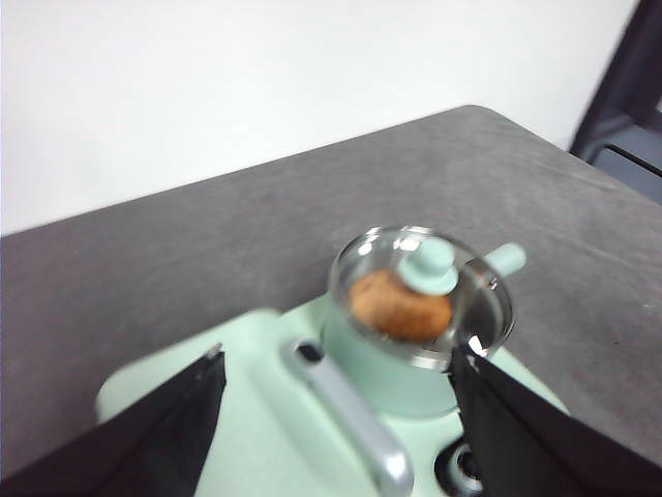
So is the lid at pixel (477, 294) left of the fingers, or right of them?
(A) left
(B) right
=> B
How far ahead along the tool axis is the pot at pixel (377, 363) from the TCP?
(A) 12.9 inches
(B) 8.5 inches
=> B
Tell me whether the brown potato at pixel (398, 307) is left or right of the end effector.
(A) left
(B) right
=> B
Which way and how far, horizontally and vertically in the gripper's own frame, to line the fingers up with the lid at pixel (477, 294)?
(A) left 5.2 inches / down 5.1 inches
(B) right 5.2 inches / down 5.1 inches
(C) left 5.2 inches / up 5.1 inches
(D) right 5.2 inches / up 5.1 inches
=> B
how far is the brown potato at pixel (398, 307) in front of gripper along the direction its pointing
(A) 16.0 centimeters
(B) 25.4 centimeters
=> B
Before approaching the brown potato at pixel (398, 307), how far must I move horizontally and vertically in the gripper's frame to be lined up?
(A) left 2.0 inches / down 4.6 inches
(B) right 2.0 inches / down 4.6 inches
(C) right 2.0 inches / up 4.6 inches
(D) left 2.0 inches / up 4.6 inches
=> B
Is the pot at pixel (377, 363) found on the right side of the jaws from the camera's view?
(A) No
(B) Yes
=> B
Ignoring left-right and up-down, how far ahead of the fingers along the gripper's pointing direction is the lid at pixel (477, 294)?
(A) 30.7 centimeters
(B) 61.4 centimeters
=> A
